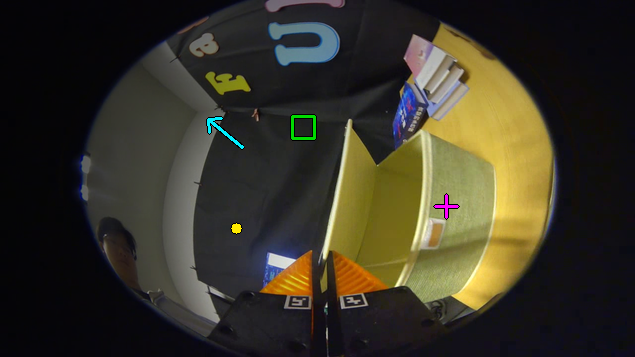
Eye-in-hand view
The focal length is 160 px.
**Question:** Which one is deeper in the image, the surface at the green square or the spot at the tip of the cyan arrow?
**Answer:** The spot at the tip of the cyan arrow.

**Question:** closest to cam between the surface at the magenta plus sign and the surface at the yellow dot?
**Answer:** The surface at the magenta plus sign.

